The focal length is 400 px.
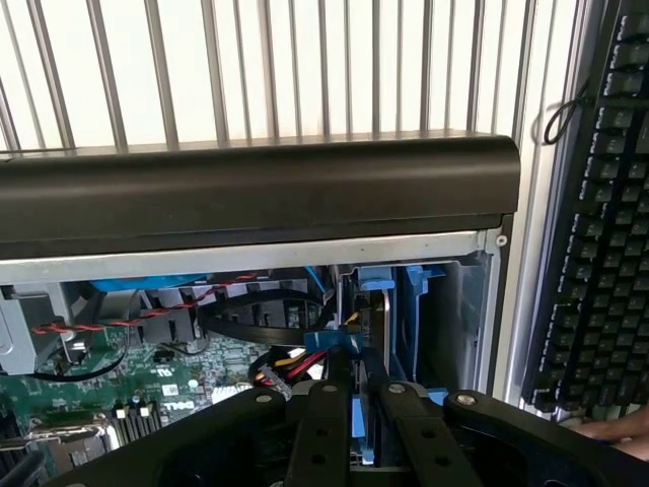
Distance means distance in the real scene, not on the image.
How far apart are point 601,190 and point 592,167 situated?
0.064 ft

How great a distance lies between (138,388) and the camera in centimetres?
36.1

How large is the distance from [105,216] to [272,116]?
18.9cm

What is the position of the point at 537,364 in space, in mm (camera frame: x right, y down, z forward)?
(211, 116, 391)

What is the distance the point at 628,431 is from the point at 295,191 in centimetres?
43.5

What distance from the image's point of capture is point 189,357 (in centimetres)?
35.5

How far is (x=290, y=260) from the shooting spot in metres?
0.171

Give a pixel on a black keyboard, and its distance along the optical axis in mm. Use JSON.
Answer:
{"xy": [600, 222], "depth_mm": 326}

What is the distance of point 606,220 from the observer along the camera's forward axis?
1.084ft

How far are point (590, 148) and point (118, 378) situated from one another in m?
0.450

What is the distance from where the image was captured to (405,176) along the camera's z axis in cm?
16.3

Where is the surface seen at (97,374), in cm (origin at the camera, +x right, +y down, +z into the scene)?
(-19.4, 10.9, 33.9)

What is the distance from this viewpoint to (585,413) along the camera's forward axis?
0.438 metres

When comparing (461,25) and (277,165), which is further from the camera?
(461,25)

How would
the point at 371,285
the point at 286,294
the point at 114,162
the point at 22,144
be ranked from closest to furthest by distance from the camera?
the point at 114,162 < the point at 371,285 < the point at 286,294 < the point at 22,144

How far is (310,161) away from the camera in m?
0.161

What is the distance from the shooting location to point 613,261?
33.8 cm

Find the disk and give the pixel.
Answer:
(356, 414)

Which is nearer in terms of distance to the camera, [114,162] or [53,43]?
[114,162]
